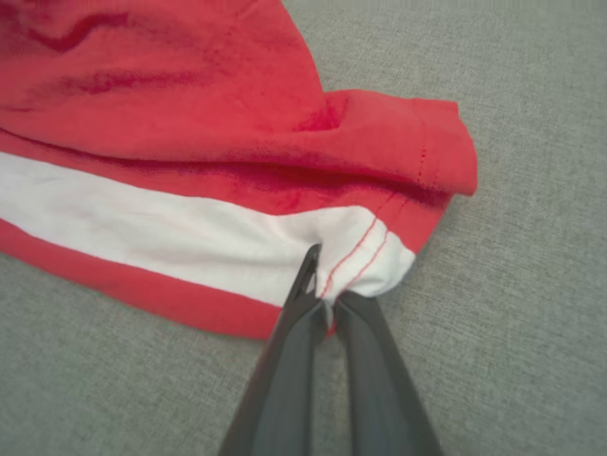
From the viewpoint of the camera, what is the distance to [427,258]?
11.8 cm

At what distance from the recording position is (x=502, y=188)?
0.127 meters

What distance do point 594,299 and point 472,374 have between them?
5.3 centimetres

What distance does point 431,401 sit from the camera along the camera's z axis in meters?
0.099

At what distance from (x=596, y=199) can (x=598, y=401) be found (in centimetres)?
7.8

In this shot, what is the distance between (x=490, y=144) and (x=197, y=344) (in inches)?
5.92

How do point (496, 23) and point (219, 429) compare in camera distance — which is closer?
point (219, 429)

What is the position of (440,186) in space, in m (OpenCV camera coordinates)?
(0.047, -0.014, 0.106)

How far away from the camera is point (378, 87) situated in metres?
0.161

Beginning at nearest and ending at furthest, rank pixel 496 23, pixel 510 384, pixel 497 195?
pixel 510 384 < pixel 497 195 < pixel 496 23

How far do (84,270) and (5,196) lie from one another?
0.213 ft

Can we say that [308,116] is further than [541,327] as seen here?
Yes

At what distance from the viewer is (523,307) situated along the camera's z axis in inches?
4.19

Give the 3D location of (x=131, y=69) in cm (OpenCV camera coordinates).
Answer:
(-7.7, -7.0, 14.0)

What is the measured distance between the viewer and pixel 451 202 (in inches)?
4.98

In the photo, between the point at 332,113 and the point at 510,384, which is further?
the point at 332,113

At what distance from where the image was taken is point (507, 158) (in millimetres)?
133

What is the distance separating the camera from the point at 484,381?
0.099m

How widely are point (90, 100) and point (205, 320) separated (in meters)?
0.116

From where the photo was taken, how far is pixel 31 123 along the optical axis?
0.149 meters

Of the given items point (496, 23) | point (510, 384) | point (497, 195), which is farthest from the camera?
point (496, 23)

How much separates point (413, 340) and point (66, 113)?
0.180 m

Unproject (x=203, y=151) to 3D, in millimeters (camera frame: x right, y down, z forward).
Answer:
(-41, -31, 129)
